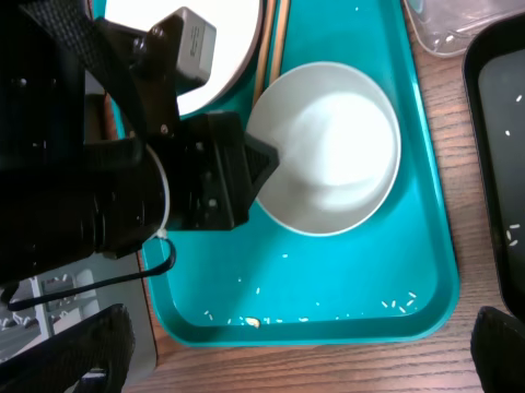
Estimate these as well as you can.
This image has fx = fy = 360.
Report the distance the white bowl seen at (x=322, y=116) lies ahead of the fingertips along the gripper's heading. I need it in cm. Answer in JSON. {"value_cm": 21.4}
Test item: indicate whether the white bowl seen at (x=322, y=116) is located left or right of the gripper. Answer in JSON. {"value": "right"}
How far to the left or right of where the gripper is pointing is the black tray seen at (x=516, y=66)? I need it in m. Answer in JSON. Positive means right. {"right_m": 0.143}
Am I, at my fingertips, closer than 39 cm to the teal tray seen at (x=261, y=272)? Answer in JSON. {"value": true}
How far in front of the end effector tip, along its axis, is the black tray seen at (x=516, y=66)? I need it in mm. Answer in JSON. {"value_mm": 179}
